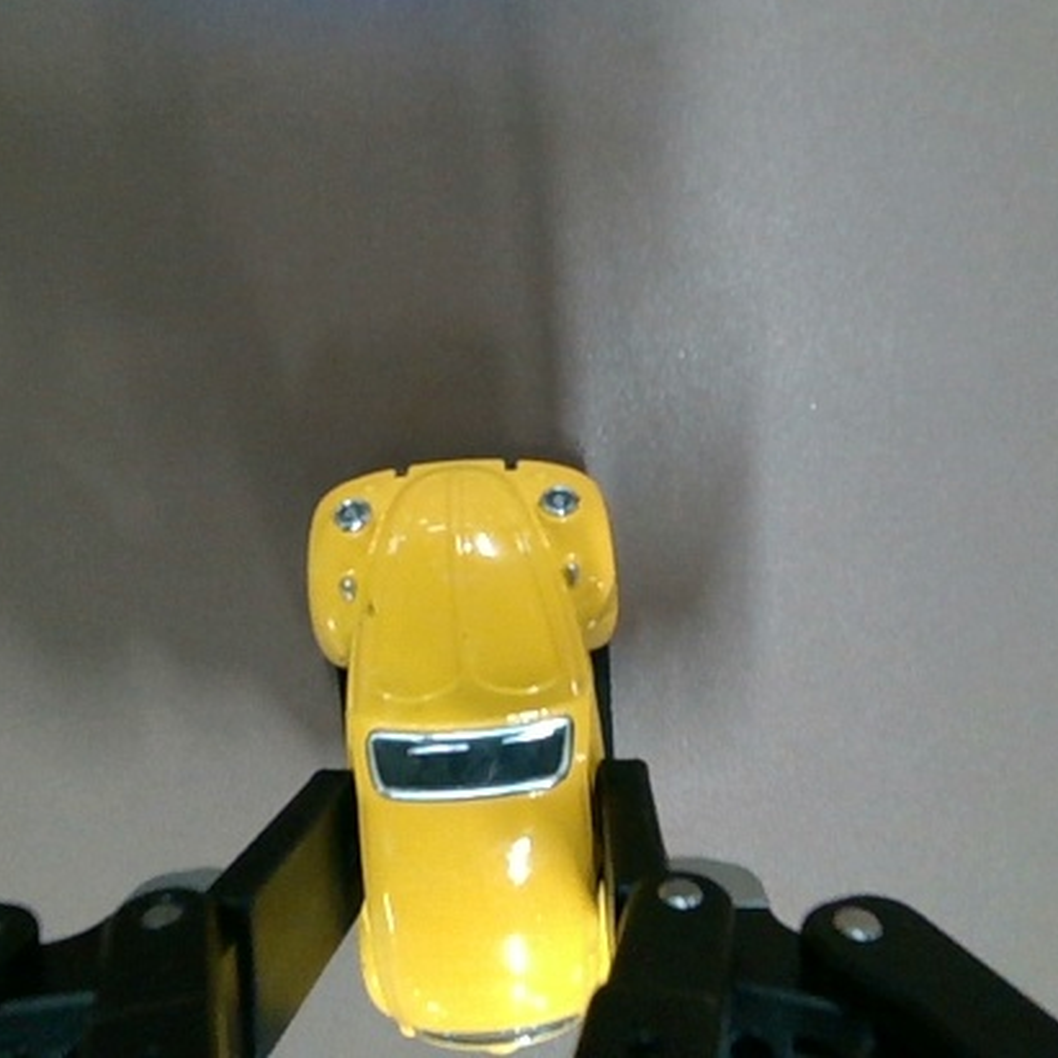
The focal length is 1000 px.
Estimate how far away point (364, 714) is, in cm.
13.6
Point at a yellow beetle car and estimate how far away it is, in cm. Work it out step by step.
Position in the image: (459, 575)
Endpoints: (348, 756), (601, 756)
Apparent size = 601 - 348 = 253 px
True size: about 3.5 cm
Distance = focal length * true size / apparent size = 1000 * 3.5 / 253 = 13.8 cm
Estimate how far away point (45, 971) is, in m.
0.104
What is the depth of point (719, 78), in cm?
14.8
